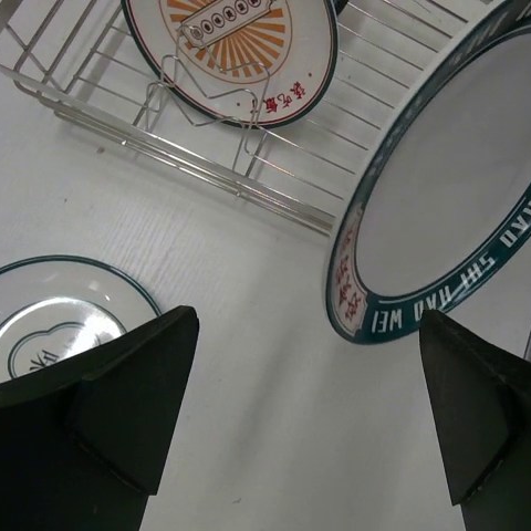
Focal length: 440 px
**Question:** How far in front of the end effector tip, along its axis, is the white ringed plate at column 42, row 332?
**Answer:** 4.1 in

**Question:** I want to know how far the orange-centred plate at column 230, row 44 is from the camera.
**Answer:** 14.3 in

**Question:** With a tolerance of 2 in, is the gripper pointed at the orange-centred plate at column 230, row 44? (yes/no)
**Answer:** no

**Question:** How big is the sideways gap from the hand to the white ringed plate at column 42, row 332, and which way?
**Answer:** left 9.0 in

